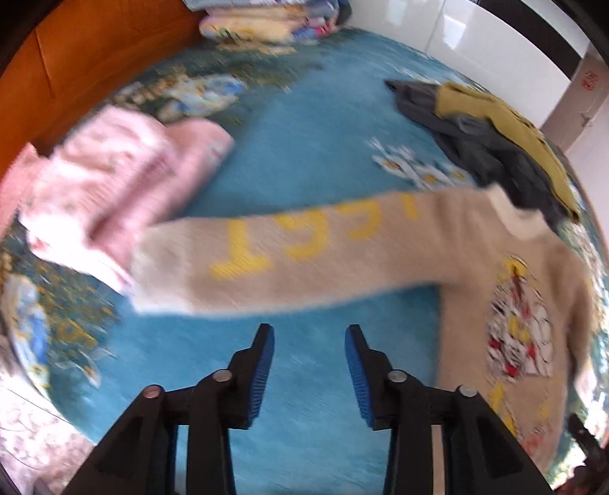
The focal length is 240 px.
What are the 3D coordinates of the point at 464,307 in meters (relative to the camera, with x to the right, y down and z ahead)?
(0.162, 0.058, 0.200)

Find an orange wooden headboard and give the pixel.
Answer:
[86,61]

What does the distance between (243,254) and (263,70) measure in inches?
17.06

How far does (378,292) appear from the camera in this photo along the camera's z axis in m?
0.214

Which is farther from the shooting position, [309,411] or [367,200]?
[367,200]

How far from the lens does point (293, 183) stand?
259mm

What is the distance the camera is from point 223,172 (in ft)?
0.837

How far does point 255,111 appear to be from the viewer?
321 millimetres

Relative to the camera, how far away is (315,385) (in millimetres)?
170

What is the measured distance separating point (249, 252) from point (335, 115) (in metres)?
0.273

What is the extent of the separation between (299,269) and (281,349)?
0.219 ft

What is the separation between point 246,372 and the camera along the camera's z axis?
0.077 meters

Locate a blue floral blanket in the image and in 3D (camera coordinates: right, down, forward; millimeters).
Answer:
(302, 147), at (-2, -128, 291)

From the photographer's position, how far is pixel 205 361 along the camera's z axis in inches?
6.54

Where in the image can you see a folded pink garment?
(106, 187)

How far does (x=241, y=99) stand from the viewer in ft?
1.103

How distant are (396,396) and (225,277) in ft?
0.497

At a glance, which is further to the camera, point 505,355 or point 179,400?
point 505,355

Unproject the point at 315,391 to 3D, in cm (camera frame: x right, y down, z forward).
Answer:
(0.8, 11.4, 16.7)

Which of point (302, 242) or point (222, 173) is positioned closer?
point (302, 242)
